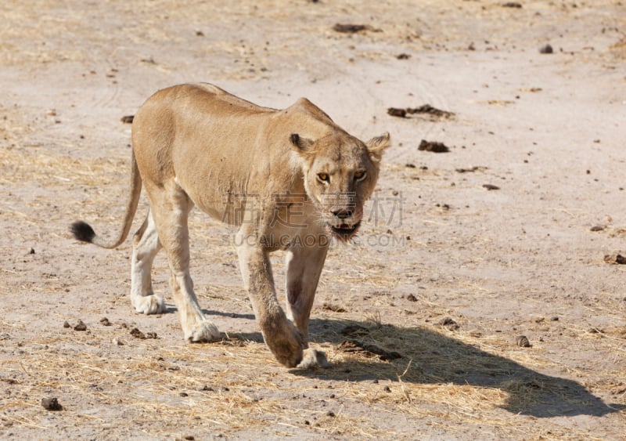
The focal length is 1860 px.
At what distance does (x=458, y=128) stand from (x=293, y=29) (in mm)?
11734

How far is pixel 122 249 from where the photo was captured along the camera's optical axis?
695 inches

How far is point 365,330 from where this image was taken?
13695 mm

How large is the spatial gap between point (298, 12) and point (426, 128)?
1410 centimetres

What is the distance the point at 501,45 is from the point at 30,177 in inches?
776

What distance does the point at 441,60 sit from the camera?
119ft

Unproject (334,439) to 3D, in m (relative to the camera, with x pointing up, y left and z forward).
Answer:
(-1.15, -0.11, 9.77)

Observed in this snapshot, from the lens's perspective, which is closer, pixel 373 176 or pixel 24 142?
pixel 373 176

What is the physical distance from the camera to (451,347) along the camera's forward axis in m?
13.3

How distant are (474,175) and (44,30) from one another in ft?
47.0

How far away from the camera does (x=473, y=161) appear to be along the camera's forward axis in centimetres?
2447

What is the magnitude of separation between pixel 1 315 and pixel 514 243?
686cm

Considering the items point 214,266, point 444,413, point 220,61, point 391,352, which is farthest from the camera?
point 220,61

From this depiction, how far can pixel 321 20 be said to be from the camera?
132 ft

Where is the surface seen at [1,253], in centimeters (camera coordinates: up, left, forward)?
(-29, 278, 1656)

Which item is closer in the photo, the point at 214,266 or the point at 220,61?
the point at 214,266

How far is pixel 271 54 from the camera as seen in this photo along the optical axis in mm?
35062

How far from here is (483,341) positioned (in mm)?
13578

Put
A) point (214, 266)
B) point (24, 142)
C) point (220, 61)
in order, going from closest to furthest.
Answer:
point (214, 266), point (24, 142), point (220, 61)

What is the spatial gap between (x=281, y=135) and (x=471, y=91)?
20327mm

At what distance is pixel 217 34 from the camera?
37469 millimetres

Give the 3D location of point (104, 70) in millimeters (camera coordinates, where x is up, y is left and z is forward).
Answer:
(2582, 3603, 32125)

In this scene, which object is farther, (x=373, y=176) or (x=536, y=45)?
(x=536, y=45)
